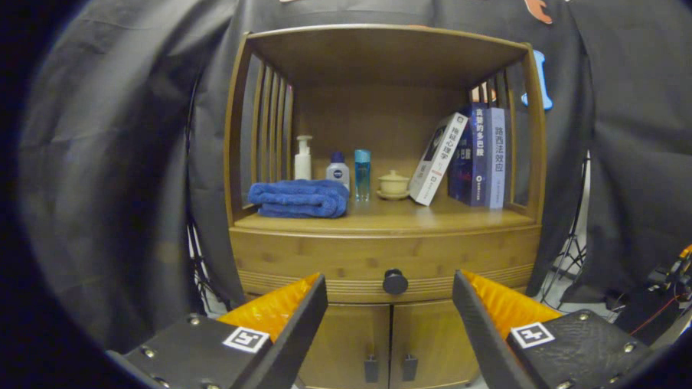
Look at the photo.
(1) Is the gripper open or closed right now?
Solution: It's open.
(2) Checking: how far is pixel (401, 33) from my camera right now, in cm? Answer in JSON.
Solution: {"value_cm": 35.2}
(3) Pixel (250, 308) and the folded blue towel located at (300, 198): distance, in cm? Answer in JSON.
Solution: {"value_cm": 33.4}
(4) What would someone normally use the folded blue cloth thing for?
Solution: It looks like a towel, which is normally used for drying or wiping things.
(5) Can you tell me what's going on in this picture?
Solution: A two-fingered gripper faces a wooden cabinet whose open shelf holds a folded blue towel, some bottles, a small lidded cup and a few books, with dark fabric hanging around it.
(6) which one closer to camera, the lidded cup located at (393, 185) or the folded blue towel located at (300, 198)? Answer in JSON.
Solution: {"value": "folded blue towel"}
